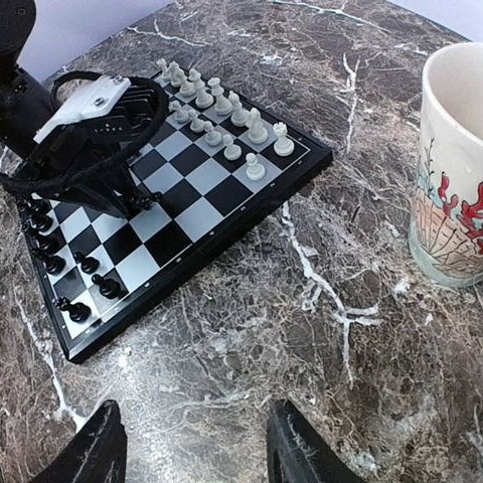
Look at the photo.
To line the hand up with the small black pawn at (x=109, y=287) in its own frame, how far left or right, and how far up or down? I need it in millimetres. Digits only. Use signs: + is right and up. (-70, -63)
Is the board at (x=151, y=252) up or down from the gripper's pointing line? down
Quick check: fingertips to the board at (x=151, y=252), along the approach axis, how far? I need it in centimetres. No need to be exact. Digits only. 19
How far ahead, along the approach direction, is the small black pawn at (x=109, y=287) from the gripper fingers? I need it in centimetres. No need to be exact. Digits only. 17
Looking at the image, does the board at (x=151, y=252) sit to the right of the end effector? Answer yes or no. No.
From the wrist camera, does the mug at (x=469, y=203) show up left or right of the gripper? right
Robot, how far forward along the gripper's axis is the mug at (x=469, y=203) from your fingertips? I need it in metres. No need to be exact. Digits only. 0.06
